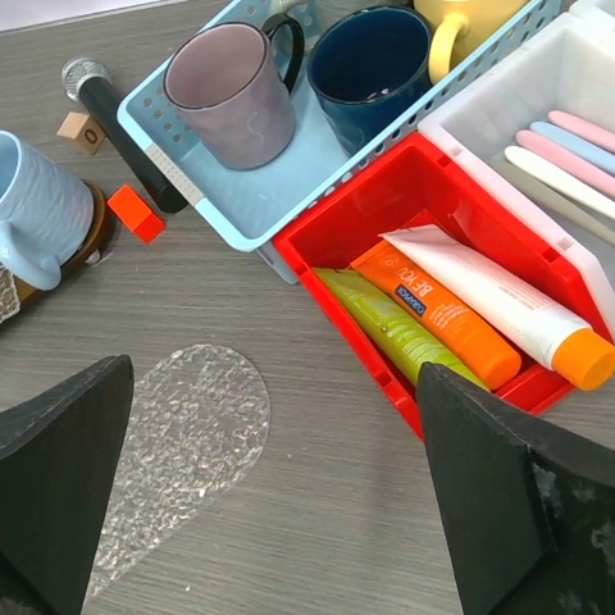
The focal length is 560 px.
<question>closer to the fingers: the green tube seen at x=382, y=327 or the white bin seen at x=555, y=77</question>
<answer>green tube</answer>
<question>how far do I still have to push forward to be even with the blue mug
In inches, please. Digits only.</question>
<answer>10.1</answer>
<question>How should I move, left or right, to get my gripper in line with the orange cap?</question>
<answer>right</answer>
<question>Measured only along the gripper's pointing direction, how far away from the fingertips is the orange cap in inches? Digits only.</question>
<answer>2.9</answer>
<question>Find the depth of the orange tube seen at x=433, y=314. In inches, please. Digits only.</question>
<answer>13.5</answer>
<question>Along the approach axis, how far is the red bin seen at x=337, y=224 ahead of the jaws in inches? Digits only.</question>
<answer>8.0</answer>
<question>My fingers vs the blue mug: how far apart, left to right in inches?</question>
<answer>left: 8.1</answer>
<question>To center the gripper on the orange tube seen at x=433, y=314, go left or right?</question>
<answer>right</answer>
